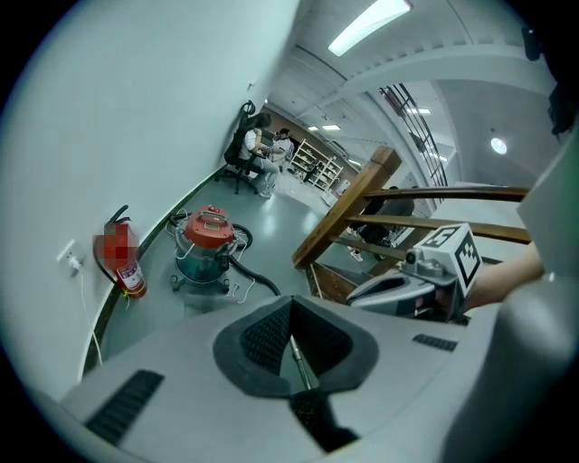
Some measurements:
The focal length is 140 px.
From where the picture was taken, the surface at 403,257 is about 606 mm away.
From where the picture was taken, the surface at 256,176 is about 2148 mm away.
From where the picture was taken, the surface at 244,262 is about 1046 mm away.
